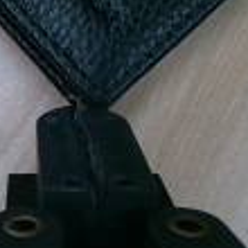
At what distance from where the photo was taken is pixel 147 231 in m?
0.076

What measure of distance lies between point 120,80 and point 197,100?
2.5cm

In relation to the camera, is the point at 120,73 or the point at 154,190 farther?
the point at 120,73

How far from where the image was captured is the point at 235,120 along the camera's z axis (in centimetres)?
12.6

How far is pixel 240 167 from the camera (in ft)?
0.409

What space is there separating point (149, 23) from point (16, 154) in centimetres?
4.3

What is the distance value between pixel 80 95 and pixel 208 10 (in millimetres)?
41

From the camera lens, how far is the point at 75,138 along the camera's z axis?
3.53 inches

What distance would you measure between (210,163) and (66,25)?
48 millimetres

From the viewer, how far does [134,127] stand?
12.1cm

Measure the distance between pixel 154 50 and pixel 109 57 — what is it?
0.034 ft

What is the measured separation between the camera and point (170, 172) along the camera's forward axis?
121mm

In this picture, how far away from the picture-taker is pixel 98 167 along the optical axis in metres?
0.082

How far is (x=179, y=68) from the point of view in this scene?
0.125 meters

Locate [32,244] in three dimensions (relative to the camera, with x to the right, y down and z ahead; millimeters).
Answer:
(-13, 17, 67)

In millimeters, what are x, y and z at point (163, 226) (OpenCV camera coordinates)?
(5, 15, 75)

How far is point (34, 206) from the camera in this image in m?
0.082

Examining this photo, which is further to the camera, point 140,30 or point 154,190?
point 140,30

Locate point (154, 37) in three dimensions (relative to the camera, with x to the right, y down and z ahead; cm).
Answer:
(0.6, -1.9, 11.0)
